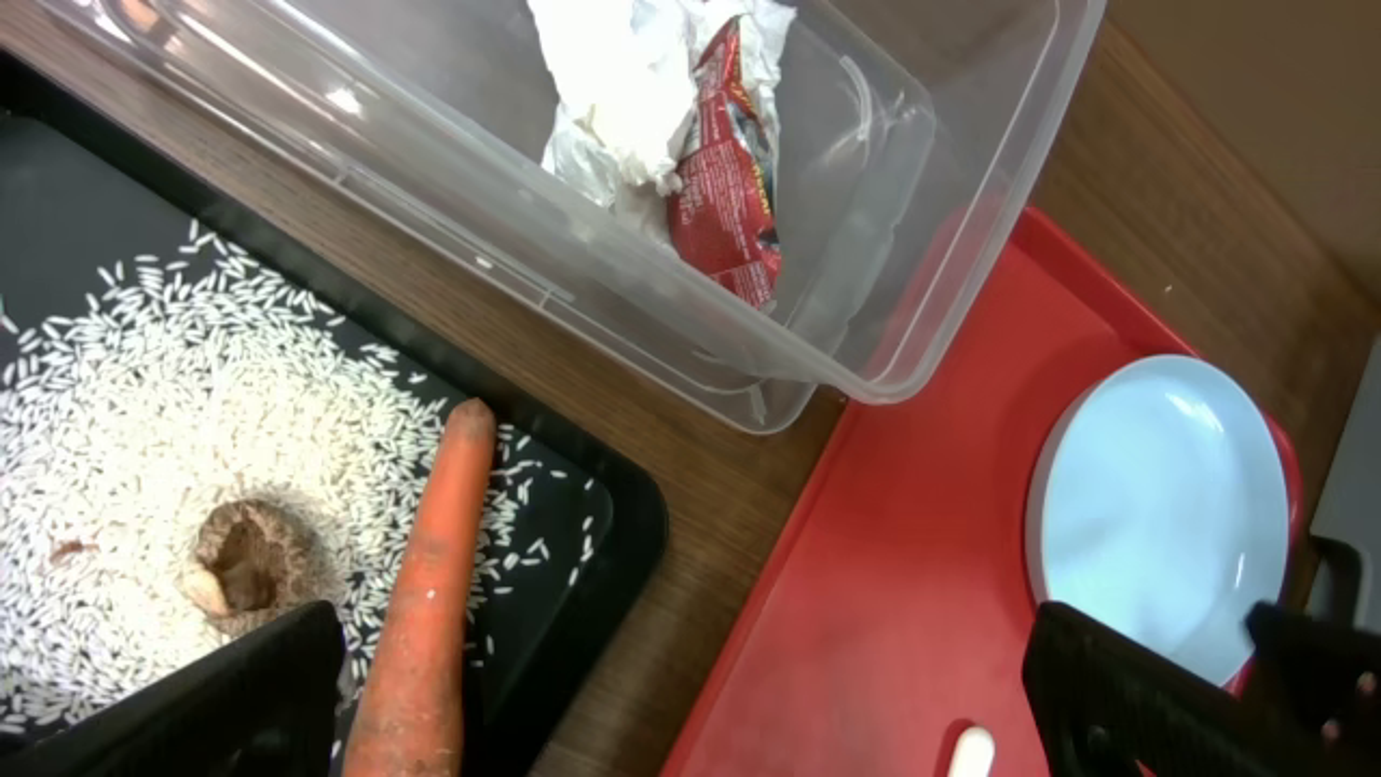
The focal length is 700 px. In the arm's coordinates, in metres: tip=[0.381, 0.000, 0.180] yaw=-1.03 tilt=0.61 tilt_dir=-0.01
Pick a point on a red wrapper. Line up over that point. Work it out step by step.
Red wrapper: at (721, 219)
Spot straight below the gripper: (523, 502)
Offset right in the image ≈ 0.060 m
Offset up in the image ≈ 0.103 m
Image right, in the arm's axes = (cos(yaw), sin(yaw)) = (cos(-1.03), sin(-1.03)) = (0.515, -0.857)
Image up, in the arm's axes = (-sin(yaw), cos(yaw)) = (0.857, 0.515)
Move = offset right × image right + offset up × image up = 0.060 × (0.515, -0.857) + 0.103 × (0.857, 0.515) = (0.119, 0.002) m
Target = tip + move = (0.381, 0.000) + (0.119, 0.002) = (0.500, 0.002) m
Length of the move = √(0.119² + 0.002²) = 0.119 m
Lined up already (within 0.02 m)? 0.119 ≥ 0.02, so no
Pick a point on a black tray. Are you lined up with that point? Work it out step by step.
Black tray: at (108, 203)
Spot straight below the gripper: (523, 502)
Offset right in the image ≈ -0.137 m
Offset up in the image ≈ 0.102 m
Image right, in the arm's axes = (cos(yaw), sin(yaw)) = (cos(-1.03), sin(-1.03)) = (0.515, -0.857)
Image up, in the arm's axes = (-sin(yaw), cos(yaw)) = (0.857, 0.515)
Move = offset right × image right + offset up × image up = -0.137 × (0.515, -0.857) + 0.102 × (0.857, 0.515) = (0.017, 0.170) m
Target = tip + move = (0.381, 0.000) + (0.017, 0.170) = (0.398, 0.170) m
Length of the move = √(0.017² + 0.170²) = 0.171 m
Lined up (within 0.02 m)? 0.171 ≥ 0.02, so no
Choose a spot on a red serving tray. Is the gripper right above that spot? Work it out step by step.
Red serving tray: at (870, 659)
Spot straight below the gripper: (523, 502)
Offset right in the image ≈ 0.159 m
Offset up in the image ≈ -0.078 m
Image right, in the arm's axes = (cos(yaw), sin(yaw)) = (cos(-1.03), sin(-1.03)) = (0.515, -0.857)
Image up, in the arm's axes = (-sin(yaw), cos(yaw)) = (0.857, 0.515)
Move = offset right × image right + offset up × image up = 0.159 × (0.515, -0.857) + (-0.078) × (0.857, 0.515) = (0.015, -0.176) m
Target = tip + move = (0.381, 0.000) + (0.015, -0.176) = (0.396, -0.176) m
Length of the move = √(0.015² + (-0.176)²) = 0.177 m
Lined up (within 0.02 m)? 0.177 ≥ 0.02, so no
